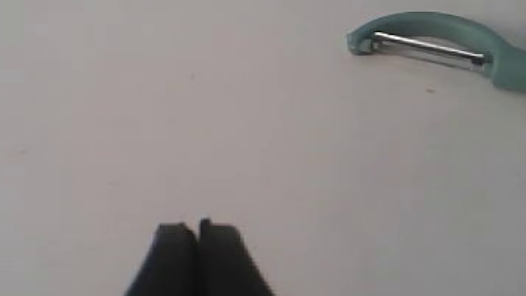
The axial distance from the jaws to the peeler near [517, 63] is 18.0 centimetres.
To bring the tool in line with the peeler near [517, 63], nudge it right.
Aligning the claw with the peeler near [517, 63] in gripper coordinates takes 13.4 centimetres right and 2.4 centimetres down.
